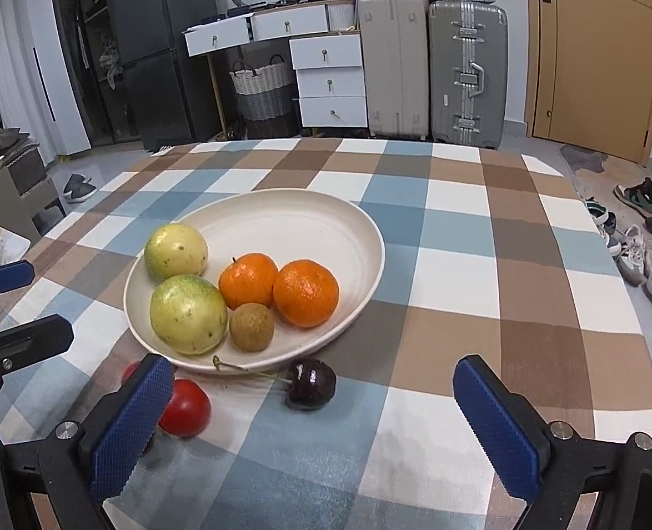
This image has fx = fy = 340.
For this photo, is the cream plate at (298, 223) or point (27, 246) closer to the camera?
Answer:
cream plate at (298, 223)
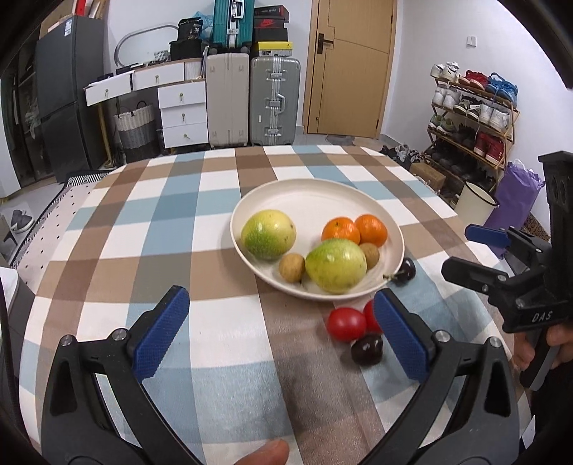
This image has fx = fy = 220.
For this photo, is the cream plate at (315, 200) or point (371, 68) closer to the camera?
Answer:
cream plate at (315, 200)
